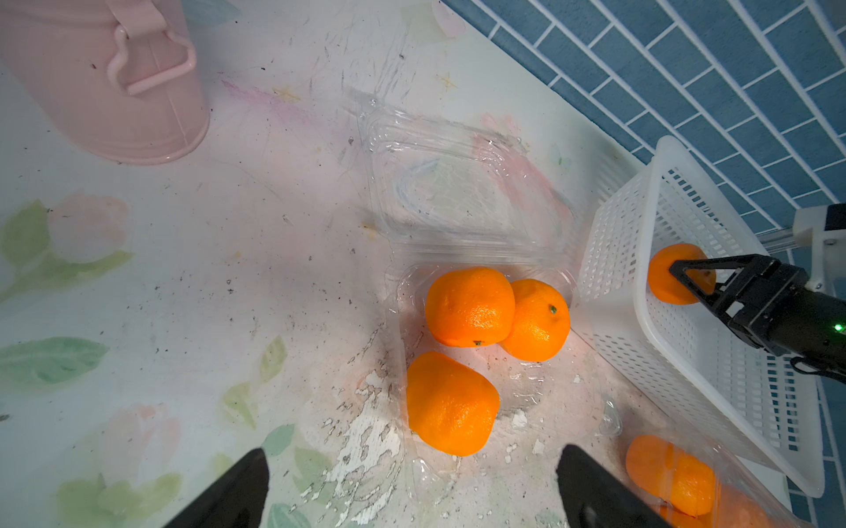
Which side of the fingers is the container at 101,59 on, and how far over?
Options: 0.150 meters to the left | 0.150 meters to the right
0.150 meters to the left

What translation, sideways and vertical only, points the jaws at the lid at 462,196?
Options: 0.056 meters to the right, then 0.017 meters up | 0.056 meters to the left, then 0.017 meters up
0.056 meters to the right, then 0.017 meters up

How far above or below the gripper's pointing line does the container at 101,59 sit in the in-hand camera?
Options: 0.114 meters up | 0.114 meters down
0.114 meters up

fingertips to the container at 101,59, forward component along the approach axis only?
Options: 0.063 meters | 0.197 meters | 0.348 meters | 0.111 meters
0.111 meters

how far is the lid at 462,196 in front of gripper along the direction its pointing
Options: 0.167 meters | 0.277 meters
0.277 meters

